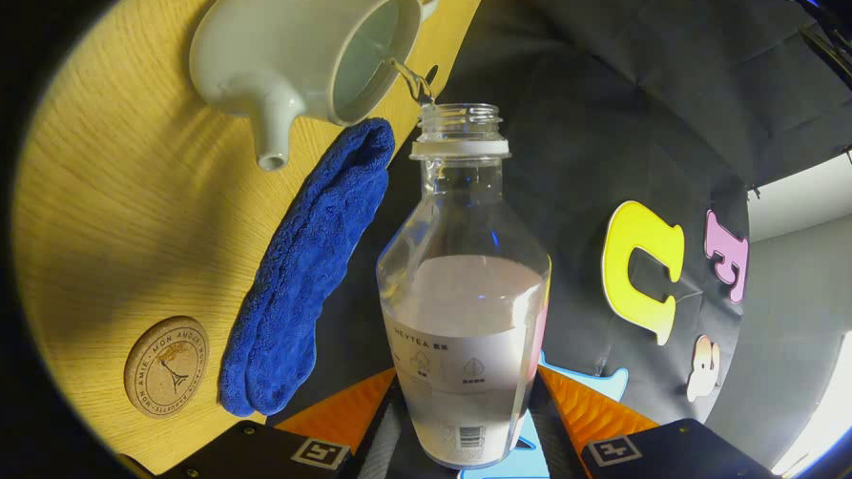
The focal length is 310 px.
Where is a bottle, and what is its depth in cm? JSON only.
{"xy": [465, 264], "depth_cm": 8.4}
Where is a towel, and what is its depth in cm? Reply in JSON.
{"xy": [269, 347], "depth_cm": 23.5}
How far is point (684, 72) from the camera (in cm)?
54.0
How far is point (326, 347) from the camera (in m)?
0.447
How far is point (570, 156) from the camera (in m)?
0.664
